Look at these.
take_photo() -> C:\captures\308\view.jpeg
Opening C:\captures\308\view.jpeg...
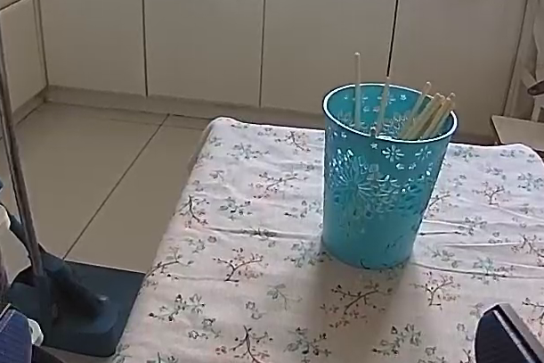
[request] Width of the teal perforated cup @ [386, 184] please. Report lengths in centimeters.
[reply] Just about 11.3 centimeters.
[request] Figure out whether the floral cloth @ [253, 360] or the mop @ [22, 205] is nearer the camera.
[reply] The floral cloth is closest.
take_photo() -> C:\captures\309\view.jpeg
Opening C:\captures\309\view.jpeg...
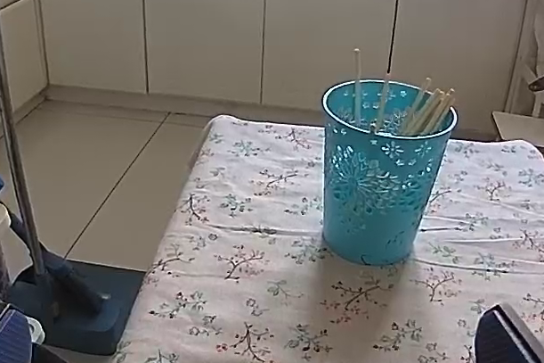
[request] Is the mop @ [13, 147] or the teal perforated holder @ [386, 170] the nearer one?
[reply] Should be the teal perforated holder.
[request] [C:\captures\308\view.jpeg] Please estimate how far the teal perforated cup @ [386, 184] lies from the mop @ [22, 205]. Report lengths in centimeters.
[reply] Just about 55.3 centimeters.
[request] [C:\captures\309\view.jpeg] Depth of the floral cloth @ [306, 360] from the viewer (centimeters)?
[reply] The floral cloth @ [306, 360] sits about 43.8 centimeters away.
